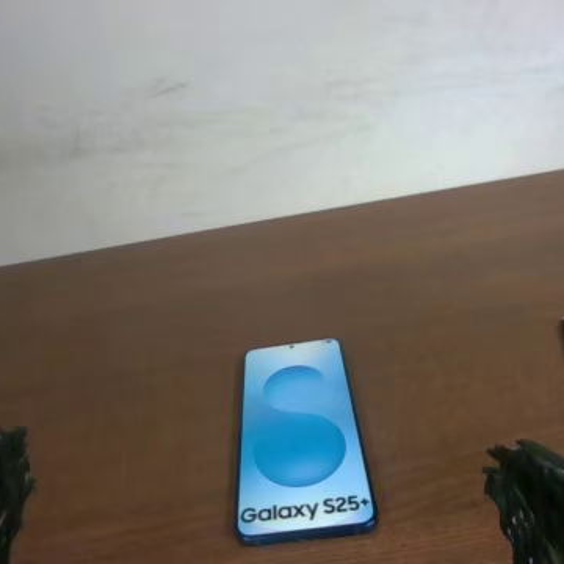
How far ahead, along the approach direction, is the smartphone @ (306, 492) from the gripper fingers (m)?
0.130 meters.
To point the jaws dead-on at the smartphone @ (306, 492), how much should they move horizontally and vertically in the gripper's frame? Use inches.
Right 0.8 inches; down 6.1 inches.
